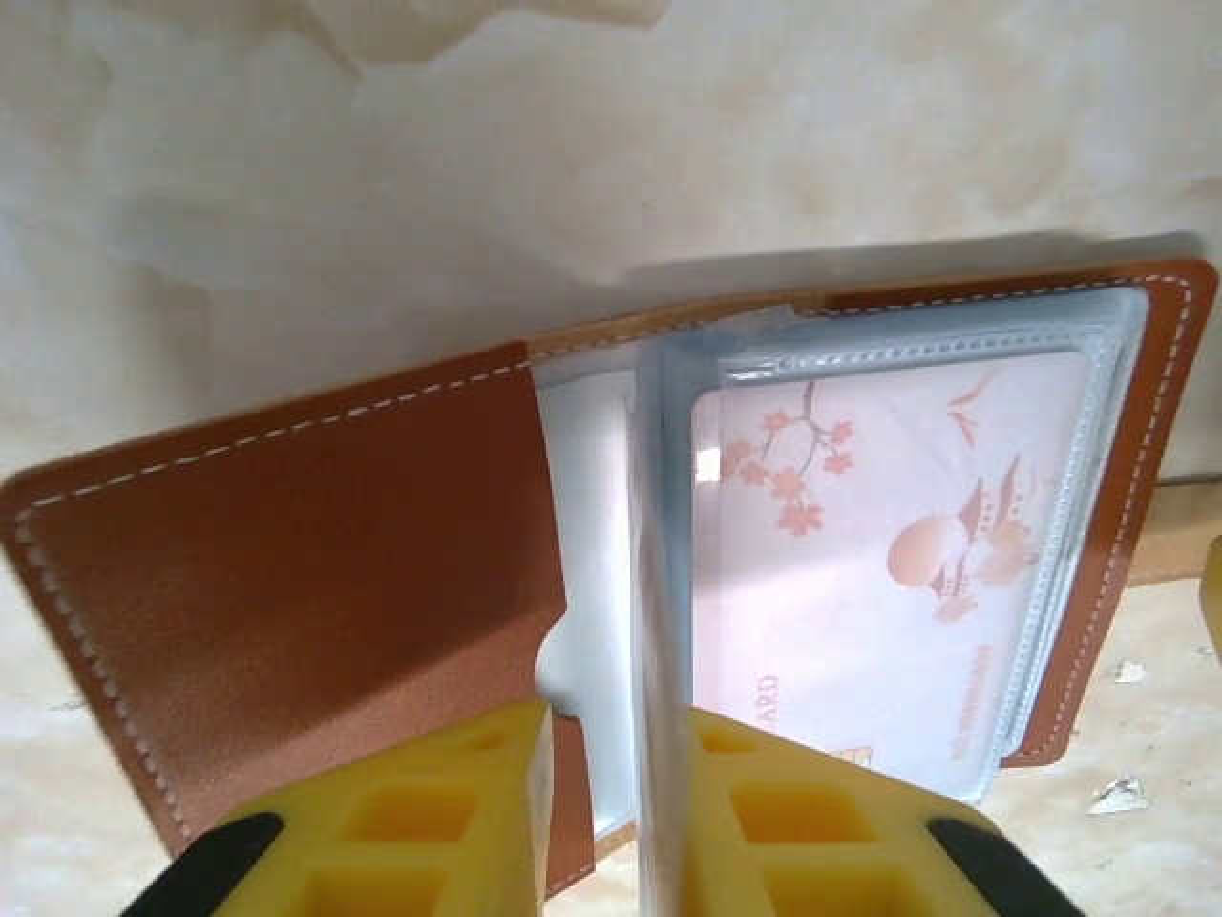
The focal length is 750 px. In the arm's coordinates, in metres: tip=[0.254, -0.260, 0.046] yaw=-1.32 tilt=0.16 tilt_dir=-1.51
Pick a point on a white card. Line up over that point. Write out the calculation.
White card: pixel (592, 537)
Going straight down, the gripper lands at: (584, 642)
Error right in the image ≈ 0.001 m
Error up in the image ≈ 0.016 m
Image right, in the arm's axes = (cos(yaw), sin(yaw)) = (cos(-1.32), sin(-1.32)) = (0.248, -0.969)
Image up, in the arm's axes = (-sin(yaw), cos(yaw)) = (0.969, 0.248)
Move = error right × image right + error up × image up = 0.001 × (0.248, -0.969) + 0.016 × (0.969, 0.248) = (0.016, 0.003) m
New position = tip + move = (0.254, -0.260) + (0.016, 0.003) = (0.270, -0.257) m
Length of the move = √(0.016² + 0.003²) = 0.016 m
Lined up before moving (within 0.02 m)? 0.016 < 0.02, so yes
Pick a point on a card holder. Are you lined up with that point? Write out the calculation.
Card holder: pixel (287, 575)
Going straight down, the gripper lands at: (584, 642)
Error right in the image ≈ -0.035 m
Error up in the image ≈ 0.026 m
Image right, in the arm's axes = (cos(yaw), sin(yaw)) = (cos(-1.32), sin(-1.32)) = (0.248, -0.969)
Image up, in the arm's axes = (-sin(yaw), cos(yaw)) = (0.969, 0.248)
Move = error right × image right + error up × image up = -0.035 × (0.248, -0.969) + 0.026 × (0.969, 0.248) = (0.017, 0.040) m
New position = tip + move = (0.254, -0.260) + (0.017, 0.040) = (0.271, -0.220) m
Length of the move = √(0.017² + 0.040²) = 0.043 m
Lined up (within 0.02 m)? 0.043 ≥ 0.02, so no
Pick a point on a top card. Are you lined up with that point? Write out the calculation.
Top card: pixel (898, 554)
Going straight down, the gripper lands at: (584, 642)
Error right in the image ≈ 0.045 m
Error up in the image ≈ 0.012 m
Image right, in the arm's axes = (cos(yaw), sin(yaw)) = (cos(-1.32), sin(-1.32)) = (0.248, -0.969)
Image up, in the arm's axes = (-sin(yaw), cos(yaw)) = (0.969, 0.248)
Move = error right × image right + error up × image up = 0.045 × (0.248, -0.969) + 0.012 × (0.969, 0.248) = (0.023, -0.041) m
New position = tip + move = (0.254, -0.260) + (0.023, -0.041) = (0.277, -0.301) m
Length of the move = √(0.023² + (-0.041)²) = 0.047 m
Lined up (within 0.02 m)? 0.047 ≥ 0.02, so no
